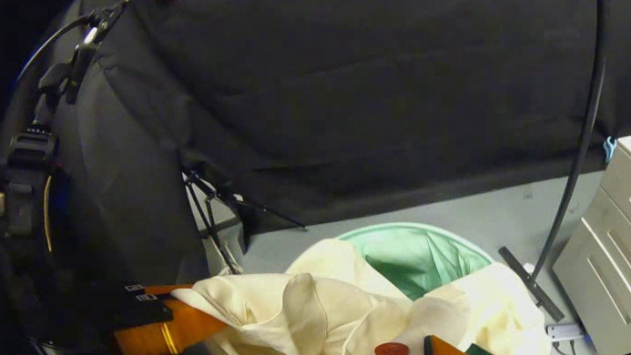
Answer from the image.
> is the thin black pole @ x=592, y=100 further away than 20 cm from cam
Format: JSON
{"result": true}
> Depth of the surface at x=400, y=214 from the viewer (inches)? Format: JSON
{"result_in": 41.7}
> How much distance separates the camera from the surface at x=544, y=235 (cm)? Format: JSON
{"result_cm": 73.9}
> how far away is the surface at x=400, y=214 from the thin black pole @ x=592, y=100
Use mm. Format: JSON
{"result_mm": 839}
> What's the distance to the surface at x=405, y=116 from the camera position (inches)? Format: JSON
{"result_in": 33.2}
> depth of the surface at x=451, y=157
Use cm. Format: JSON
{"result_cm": 91.4}
